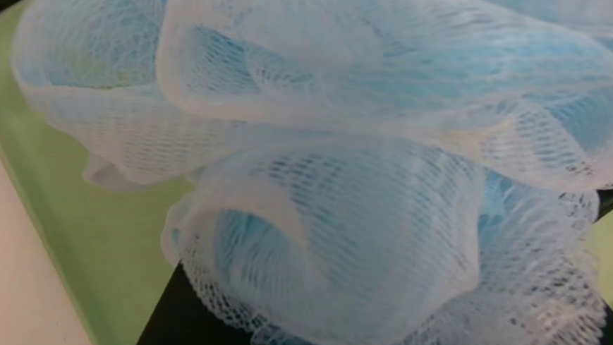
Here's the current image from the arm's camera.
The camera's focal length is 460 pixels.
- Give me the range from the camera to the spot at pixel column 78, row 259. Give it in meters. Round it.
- 0.22 m
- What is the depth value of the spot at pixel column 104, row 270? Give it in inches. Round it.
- 9 in
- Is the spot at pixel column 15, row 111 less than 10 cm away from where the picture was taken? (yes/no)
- No
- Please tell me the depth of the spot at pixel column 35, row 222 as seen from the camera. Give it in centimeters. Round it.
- 22 cm
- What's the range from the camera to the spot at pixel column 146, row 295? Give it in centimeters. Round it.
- 22 cm
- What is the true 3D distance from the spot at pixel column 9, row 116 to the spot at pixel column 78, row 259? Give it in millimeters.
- 78 mm
